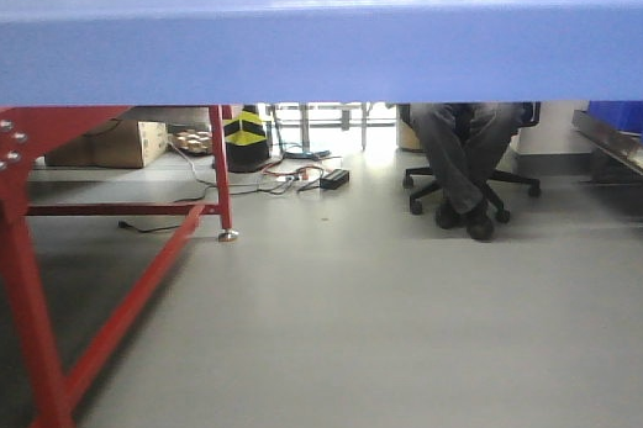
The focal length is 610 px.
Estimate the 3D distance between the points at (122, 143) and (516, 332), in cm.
244.9
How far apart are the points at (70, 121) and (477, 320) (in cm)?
120.9
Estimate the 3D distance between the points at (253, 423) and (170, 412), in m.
0.217
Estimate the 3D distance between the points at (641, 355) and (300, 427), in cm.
93.1
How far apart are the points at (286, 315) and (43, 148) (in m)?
0.985
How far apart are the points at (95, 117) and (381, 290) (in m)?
1.099
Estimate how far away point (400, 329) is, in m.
1.795
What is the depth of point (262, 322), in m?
1.858
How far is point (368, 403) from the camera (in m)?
1.501
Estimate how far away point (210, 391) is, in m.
1.561
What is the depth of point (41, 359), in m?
1.088
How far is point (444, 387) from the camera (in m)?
1.527
